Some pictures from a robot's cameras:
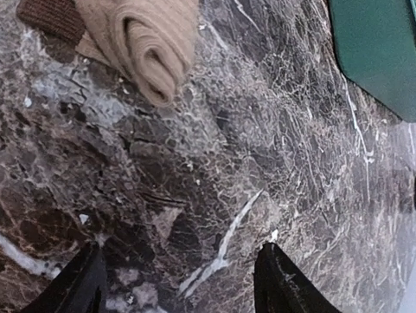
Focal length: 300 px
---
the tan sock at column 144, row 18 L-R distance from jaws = left 1.1 cm
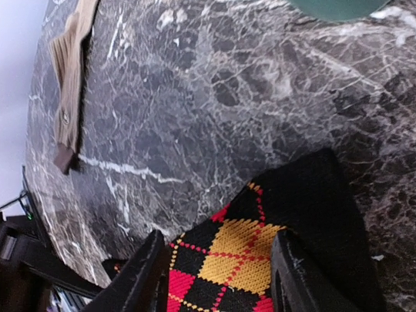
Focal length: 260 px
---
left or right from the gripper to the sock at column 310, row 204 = right
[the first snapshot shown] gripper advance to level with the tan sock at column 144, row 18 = 3.1 cm
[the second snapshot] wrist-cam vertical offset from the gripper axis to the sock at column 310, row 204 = up 2.8 cm
